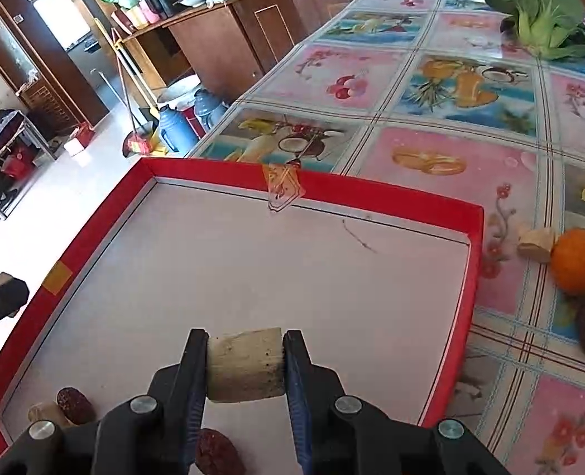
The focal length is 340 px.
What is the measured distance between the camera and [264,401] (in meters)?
0.147

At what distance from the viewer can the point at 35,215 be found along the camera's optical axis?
2.173 meters

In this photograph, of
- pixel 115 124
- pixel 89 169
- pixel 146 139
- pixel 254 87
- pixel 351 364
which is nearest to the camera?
pixel 351 364

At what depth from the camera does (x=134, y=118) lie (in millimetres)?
1970

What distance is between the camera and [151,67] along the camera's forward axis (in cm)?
170.5

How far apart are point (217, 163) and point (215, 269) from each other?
0.248 ft

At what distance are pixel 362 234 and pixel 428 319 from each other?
61mm

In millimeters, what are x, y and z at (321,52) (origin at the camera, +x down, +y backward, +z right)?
(-220, -368, 40)

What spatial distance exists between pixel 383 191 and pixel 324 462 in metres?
0.143

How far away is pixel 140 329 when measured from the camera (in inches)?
7.48

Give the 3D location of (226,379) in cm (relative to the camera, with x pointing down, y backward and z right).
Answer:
(4.5, -10.2, -2.0)

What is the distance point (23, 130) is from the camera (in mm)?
2555

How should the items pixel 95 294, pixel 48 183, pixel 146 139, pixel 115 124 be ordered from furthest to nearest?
1. pixel 115 124
2. pixel 48 183
3. pixel 146 139
4. pixel 95 294

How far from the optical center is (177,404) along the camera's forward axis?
7.6 cm

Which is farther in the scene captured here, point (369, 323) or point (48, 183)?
point (48, 183)

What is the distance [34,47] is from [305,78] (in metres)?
3.438

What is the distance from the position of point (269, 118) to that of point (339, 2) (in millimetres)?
1110

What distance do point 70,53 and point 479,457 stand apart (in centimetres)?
473.4

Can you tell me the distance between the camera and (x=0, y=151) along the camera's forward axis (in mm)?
2331

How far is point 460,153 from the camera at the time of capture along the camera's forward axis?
0.214m

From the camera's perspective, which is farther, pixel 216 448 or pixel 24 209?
pixel 24 209

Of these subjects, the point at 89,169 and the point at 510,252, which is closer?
the point at 510,252

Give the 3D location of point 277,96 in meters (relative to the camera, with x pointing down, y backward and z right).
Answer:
(-0.141, -0.325, -0.012)
